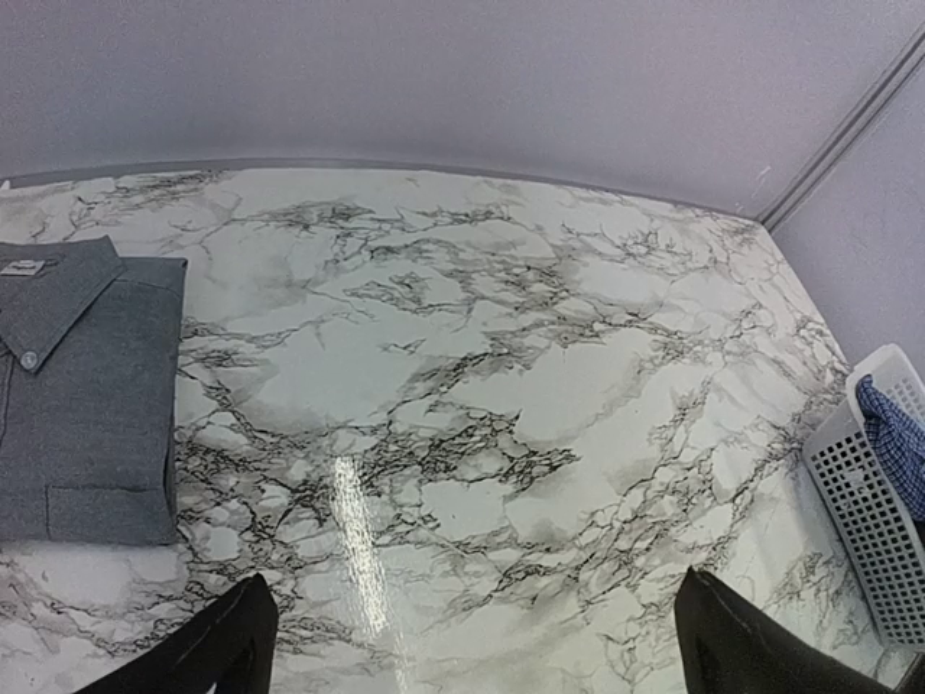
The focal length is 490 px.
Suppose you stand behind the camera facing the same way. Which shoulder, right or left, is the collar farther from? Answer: right
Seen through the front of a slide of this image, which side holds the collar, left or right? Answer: left
